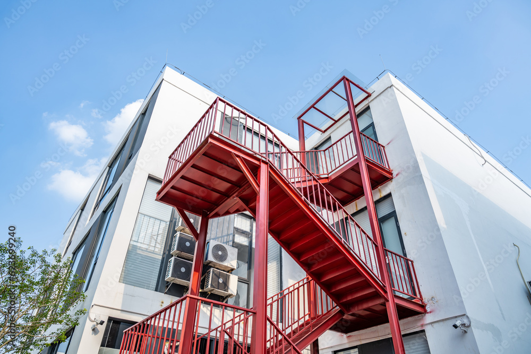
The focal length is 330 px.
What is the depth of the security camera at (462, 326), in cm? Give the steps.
Edges: (452, 324), (467, 330)
True span ~ 28.0 cm
Apparent span = sqrt((467 - 452)**2 + (330 - 324)**2) = 16 px
Distance from the camera = focal length * true span / apparent span = 330 * 28.0 / 16 = 577.5 cm
